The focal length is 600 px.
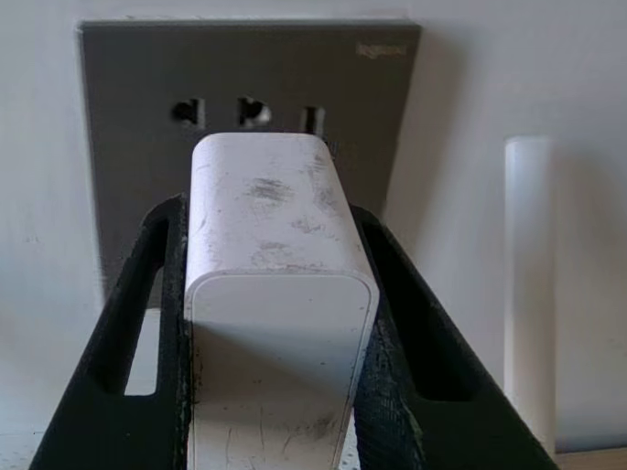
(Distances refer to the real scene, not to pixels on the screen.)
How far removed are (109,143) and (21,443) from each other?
0.417 ft

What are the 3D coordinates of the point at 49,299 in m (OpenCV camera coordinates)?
(-0.086, 0.021, 0.184)

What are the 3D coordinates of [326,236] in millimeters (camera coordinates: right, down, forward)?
(1, 0, 98)

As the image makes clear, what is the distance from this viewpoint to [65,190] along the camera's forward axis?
0.17 meters

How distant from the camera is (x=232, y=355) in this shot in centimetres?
9.6

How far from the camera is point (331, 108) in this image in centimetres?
16.9

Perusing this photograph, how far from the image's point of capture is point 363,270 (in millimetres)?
94

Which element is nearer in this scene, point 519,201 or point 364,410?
point 364,410

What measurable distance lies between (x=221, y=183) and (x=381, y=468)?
0.05 meters

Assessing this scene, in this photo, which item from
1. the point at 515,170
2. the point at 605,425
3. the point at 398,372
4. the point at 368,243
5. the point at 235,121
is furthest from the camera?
the point at 605,425

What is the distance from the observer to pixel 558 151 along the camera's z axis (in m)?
0.21

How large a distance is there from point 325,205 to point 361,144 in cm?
7.6

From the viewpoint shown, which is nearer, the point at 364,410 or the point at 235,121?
the point at 364,410

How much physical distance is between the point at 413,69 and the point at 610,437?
208mm

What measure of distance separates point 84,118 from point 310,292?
100 mm

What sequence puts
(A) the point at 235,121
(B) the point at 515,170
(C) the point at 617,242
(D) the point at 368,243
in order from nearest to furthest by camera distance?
(D) the point at 368,243 < (A) the point at 235,121 < (B) the point at 515,170 < (C) the point at 617,242

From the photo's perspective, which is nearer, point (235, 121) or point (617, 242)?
point (235, 121)

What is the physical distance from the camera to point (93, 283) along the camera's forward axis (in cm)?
18.6

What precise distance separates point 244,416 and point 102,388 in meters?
0.03

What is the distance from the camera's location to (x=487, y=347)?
0.25 m

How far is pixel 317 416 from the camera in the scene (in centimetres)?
10.7

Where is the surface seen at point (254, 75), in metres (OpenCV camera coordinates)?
(-0.016, -0.042, 0.157)

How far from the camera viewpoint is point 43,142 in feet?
0.52
